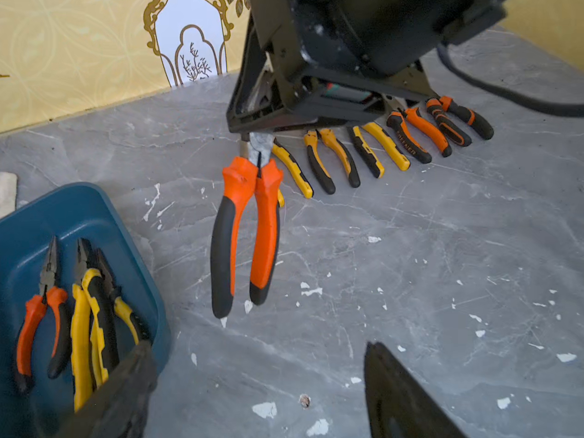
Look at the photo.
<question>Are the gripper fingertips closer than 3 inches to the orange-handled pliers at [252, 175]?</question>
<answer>No</answer>
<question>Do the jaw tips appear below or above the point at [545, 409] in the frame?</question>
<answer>Above</answer>
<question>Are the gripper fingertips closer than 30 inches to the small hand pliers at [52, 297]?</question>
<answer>Yes</answer>
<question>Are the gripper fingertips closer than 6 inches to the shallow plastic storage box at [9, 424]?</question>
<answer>No</answer>
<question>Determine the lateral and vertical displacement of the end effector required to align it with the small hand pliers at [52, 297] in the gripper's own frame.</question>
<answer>8.7 inches to the left and 6.7 inches down</answer>
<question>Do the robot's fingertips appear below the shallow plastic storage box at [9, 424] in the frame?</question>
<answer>No</answer>
